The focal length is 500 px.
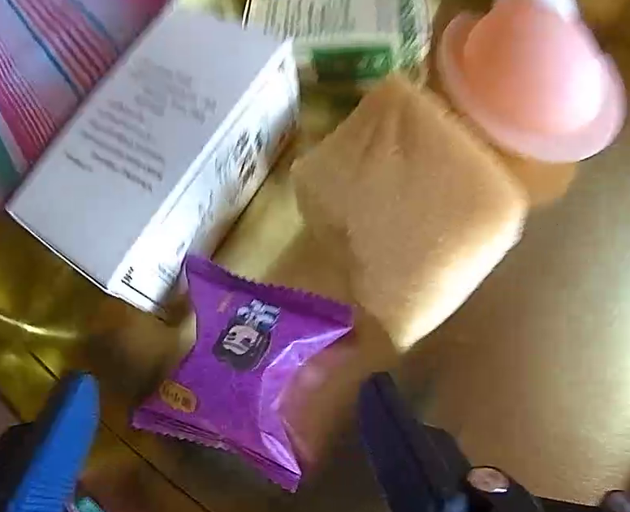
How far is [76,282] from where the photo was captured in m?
0.176

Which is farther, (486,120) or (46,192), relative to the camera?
(486,120)

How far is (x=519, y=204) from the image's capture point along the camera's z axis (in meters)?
0.140

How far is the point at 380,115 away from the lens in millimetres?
149

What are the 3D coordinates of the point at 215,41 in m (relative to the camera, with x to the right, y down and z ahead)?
(-0.030, -0.068, 0.146)

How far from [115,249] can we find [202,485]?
0.088m

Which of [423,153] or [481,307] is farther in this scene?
[481,307]

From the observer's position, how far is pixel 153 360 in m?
0.172

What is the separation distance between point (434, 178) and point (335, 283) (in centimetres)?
5.5

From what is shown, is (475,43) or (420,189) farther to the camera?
(475,43)

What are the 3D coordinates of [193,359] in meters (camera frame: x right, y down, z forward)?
(-0.033, 0.029, 0.134)

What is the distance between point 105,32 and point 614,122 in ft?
0.786

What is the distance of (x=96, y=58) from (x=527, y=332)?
0.754ft

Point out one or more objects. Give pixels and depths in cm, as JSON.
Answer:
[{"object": "white box", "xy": [147, 158], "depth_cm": 13.3}, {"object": "yellow sponge", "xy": [416, 198], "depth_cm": 13.9}, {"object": "purple snack packet", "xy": [248, 376], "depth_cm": 13.0}]

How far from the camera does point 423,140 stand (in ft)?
0.470

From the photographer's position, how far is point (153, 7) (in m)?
0.228

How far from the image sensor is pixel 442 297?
136mm

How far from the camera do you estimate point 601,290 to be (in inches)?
6.62
